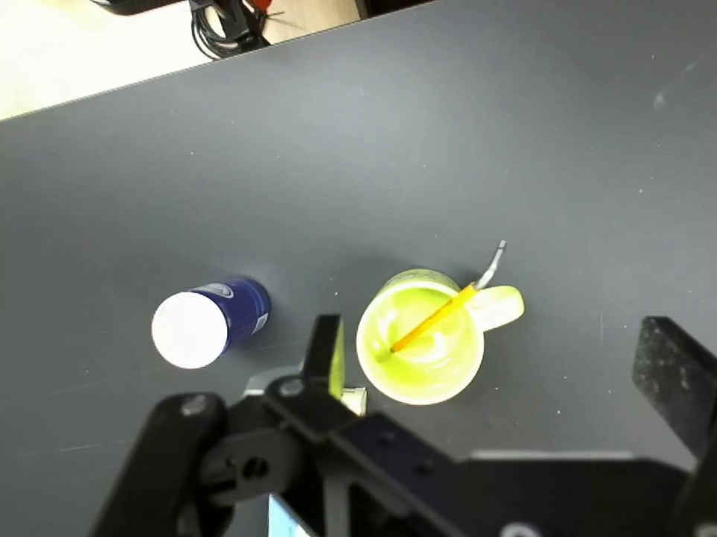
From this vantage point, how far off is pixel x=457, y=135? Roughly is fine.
0.45 m

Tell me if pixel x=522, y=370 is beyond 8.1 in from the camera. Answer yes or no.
Yes

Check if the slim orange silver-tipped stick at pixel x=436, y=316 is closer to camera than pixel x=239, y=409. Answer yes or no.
No

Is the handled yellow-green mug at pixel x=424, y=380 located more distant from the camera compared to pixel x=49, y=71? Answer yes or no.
No

